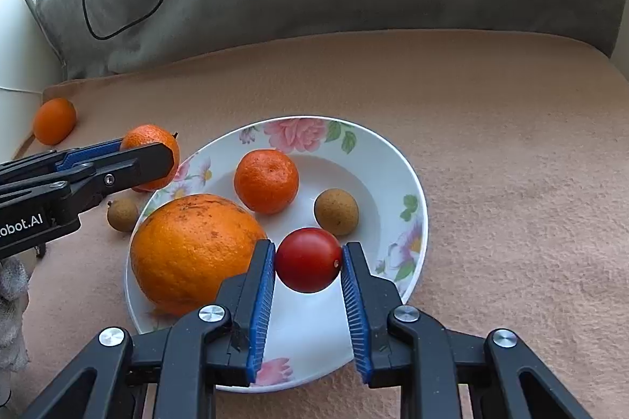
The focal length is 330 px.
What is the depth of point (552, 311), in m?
0.124
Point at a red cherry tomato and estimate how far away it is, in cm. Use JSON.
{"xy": [309, 261], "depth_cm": 11.0}
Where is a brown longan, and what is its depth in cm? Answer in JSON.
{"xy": [337, 211], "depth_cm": 18.1}
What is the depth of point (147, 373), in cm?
6.1
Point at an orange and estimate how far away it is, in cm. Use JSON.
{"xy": [56, 121], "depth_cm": 37.8}
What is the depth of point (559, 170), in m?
0.178
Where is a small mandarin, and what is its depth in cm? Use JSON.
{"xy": [267, 180], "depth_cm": 19.7}
